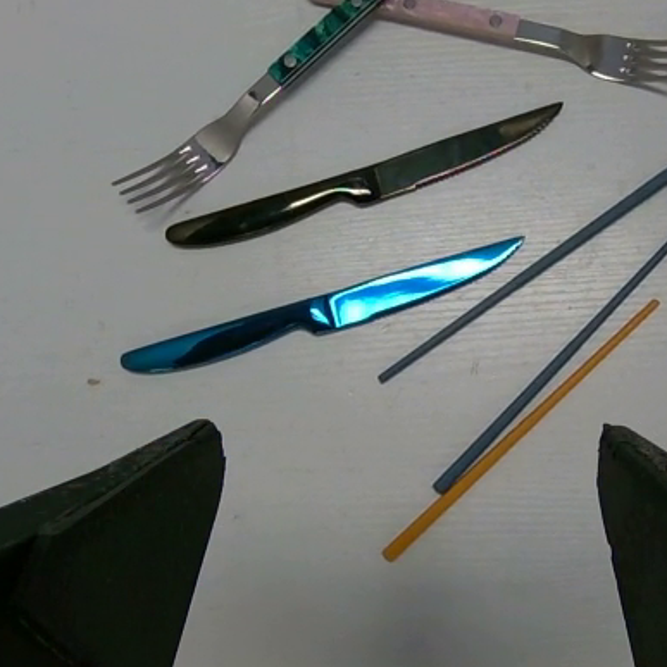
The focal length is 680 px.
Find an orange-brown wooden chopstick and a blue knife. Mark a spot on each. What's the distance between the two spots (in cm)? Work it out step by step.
Orange-brown wooden chopstick: pixel (447, 500), depth ≈ 34.1 cm
Blue knife: pixel (373, 299), depth ≈ 34.8 cm
Difference in the image plane ≈ 10.9 cm
Depth difference = 34.8 - 34.1 = 0.7 cm
Straight-line distance = √(difference in the image plane² + depth difference²) = √(10.9² + 0.7²) = 10.9 cm
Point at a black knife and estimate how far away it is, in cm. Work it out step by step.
Position in the image: (400, 174)
Edges: (176, 244), (544, 128)
Apparent span = √((544 - 176)² + (244 - 128)²) = 386 px
Actual span ≈ 20.2 cm
Distance from the camera = focal length · actual span / apparent span = 680 · 20.2 / 386 = 35.6 cm
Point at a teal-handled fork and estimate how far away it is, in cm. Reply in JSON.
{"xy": [190, 166], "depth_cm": 36.0}
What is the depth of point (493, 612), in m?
0.337
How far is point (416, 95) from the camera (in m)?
0.358
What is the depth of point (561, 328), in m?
0.346
